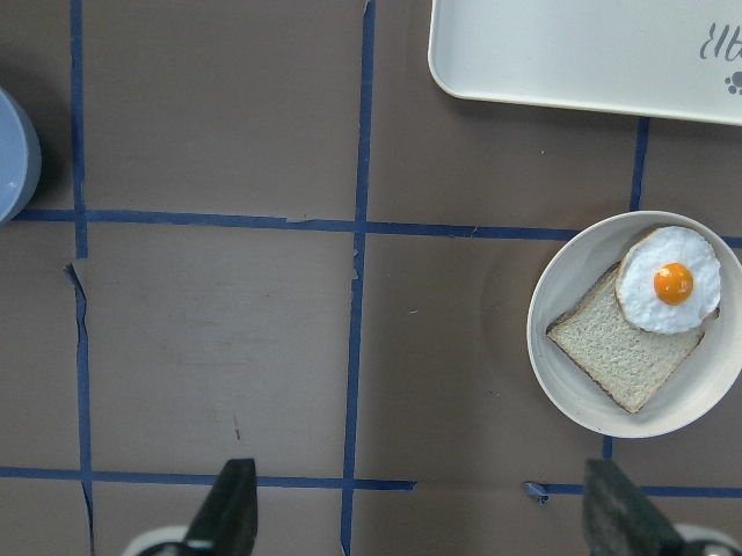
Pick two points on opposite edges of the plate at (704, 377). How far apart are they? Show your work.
Physical size: about 20.1 cm
Opposite edges: (634, 212), (634, 437)
Size in the image = 437 - 212 = 225 px
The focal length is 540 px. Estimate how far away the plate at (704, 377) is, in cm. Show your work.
Depth = focal length * physical size / size in the image = 540 * 20.1 / 225 = 48.2 cm
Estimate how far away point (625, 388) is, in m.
0.477
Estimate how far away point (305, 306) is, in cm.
48.3
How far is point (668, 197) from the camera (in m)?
0.478
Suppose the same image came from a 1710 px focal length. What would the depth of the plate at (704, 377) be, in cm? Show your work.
Depth = focal length * physical size / size in the image = 1710 * 20.1 / 225 = 152.8 cm
